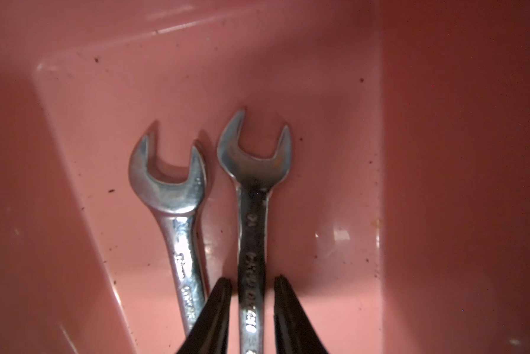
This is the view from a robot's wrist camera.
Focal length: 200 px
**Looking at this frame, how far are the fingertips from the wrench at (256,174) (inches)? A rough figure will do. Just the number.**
2

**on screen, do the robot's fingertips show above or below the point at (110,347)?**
above

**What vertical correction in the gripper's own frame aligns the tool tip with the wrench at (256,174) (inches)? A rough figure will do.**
up: 2

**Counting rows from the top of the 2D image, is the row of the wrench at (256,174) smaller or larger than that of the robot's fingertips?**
smaller

